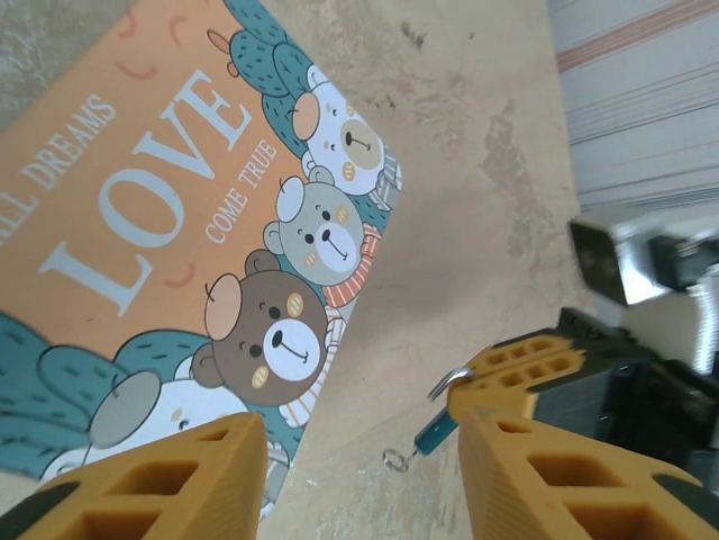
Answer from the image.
distance from camera to the padlock at (x=434, y=428)?
about 8.6 in

Work out how far point (x=591, y=30) is from the camera's viewpoint.
about 23.7 in

Taking depth into account, what's the distance between point (x=498, y=470) and the padlock at (x=434, y=428)?
about 6.3 in

Find the distance between point (x=334, y=451) and the key at (x=396, y=456).
about 2.3 in

Tell me the distance between point (x=338, y=160) and point (x=358, y=54).
about 6.4 in

The key at (x=396, y=456) vs point (x=498, y=470): how much deeper into the scene is the first?
about 9.3 in

Estimate the distance between the camera and point (x=338, y=160).
about 7.6 in

Please tell me the depth of point (x=166, y=279) as seen from the camera.
about 5.4 in

